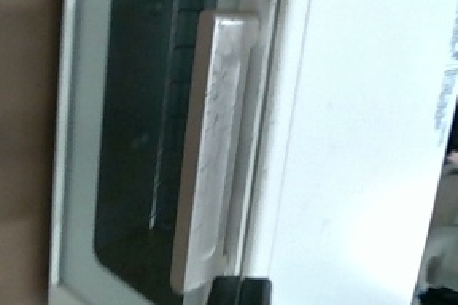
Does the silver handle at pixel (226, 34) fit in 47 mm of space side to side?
Yes.
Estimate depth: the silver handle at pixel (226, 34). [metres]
0.264 m.
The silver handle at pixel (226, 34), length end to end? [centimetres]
13.0 cm.
